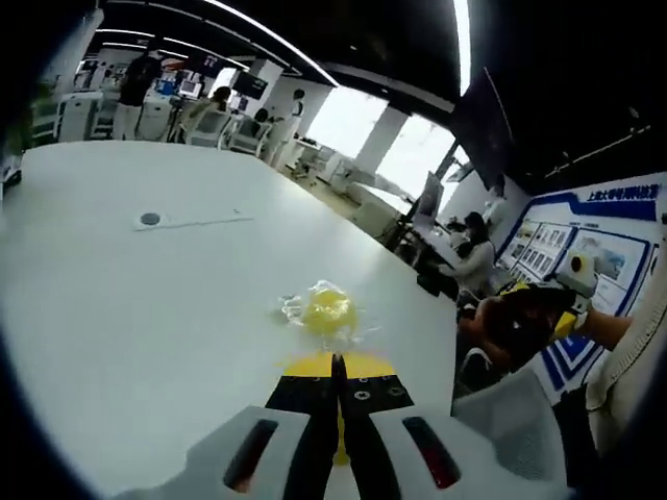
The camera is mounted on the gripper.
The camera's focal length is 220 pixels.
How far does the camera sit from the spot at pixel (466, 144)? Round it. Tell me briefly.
About 71 cm from the camera.
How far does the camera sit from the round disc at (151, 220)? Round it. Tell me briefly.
About 29 cm from the camera.
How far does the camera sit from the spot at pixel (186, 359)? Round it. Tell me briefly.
About 17 cm from the camera.
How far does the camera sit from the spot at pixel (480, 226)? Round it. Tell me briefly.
About 165 cm from the camera.
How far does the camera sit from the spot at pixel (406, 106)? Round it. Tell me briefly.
About 413 cm from the camera.
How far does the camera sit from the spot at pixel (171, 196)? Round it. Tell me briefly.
About 38 cm from the camera.
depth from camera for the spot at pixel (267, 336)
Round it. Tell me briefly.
Close to 26 cm.
